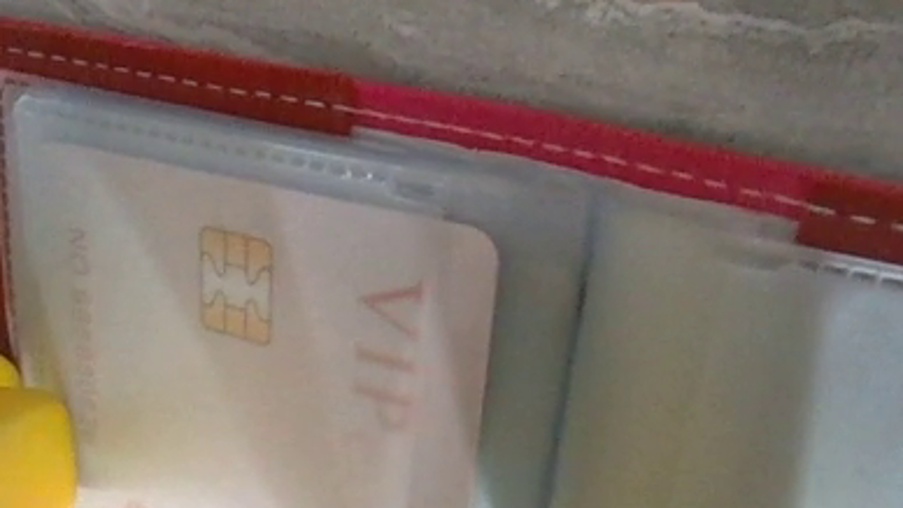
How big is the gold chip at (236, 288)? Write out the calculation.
Actual span ≈ 1.1 cm
Endpoints: (236, 231), (236, 336)
Span in the image = 336 − 231 = 105 px
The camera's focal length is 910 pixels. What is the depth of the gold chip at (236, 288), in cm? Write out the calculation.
Depth = focal length × actual span ÷ span in the image = 910 × 1.1 ÷ 105 = 9.5 cm
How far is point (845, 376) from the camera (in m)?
0.077
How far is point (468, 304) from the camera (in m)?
0.085
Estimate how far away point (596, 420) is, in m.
0.086
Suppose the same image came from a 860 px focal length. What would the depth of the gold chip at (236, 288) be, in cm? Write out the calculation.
Depth = focal length × actual span ÷ span in the image = 860 × 1.1 ÷ 105 = 9.0 cm
